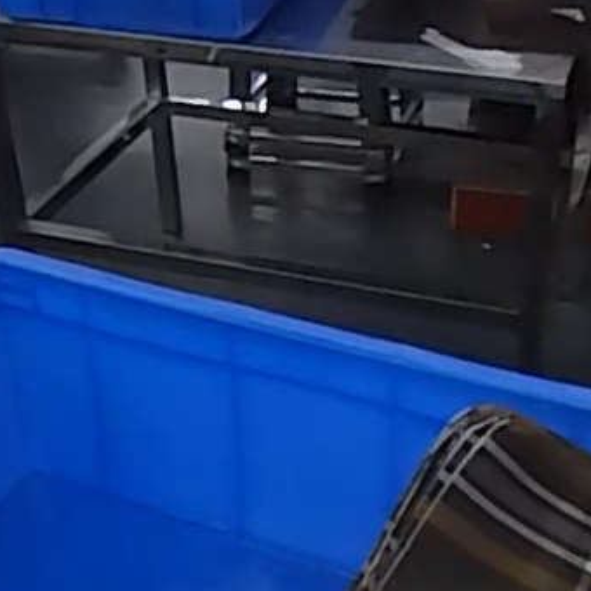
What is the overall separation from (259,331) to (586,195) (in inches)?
53.08

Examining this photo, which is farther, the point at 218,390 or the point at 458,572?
the point at 218,390

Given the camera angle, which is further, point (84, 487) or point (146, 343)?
point (84, 487)

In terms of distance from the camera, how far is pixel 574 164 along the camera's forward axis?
1829 mm

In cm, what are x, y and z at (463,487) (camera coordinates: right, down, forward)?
(9.1, 10.3, 60.8)

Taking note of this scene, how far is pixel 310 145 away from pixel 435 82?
923 millimetres

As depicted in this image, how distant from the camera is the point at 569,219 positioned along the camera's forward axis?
1984 mm

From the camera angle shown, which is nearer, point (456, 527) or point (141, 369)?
point (456, 527)

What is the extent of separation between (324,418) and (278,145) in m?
1.514

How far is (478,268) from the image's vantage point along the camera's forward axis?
2.140 m

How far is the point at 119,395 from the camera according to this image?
785 mm

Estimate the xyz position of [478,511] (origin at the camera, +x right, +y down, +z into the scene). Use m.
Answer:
(0.099, 0.116, 0.607)

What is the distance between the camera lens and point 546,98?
1.227m

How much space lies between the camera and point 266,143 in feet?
7.243

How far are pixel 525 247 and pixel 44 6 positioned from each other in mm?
1058

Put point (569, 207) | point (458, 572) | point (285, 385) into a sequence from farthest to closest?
point (569, 207)
point (285, 385)
point (458, 572)

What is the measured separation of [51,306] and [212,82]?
4.036 ft

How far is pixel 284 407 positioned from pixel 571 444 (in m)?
0.192

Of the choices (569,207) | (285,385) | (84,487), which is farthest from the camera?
(569,207)

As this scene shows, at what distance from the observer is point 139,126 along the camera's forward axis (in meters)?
1.997

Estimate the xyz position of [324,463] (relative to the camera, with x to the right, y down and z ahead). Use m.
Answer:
(0.020, 0.112, 0.763)

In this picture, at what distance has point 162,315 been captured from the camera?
0.734 metres

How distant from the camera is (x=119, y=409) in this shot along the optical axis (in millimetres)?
792
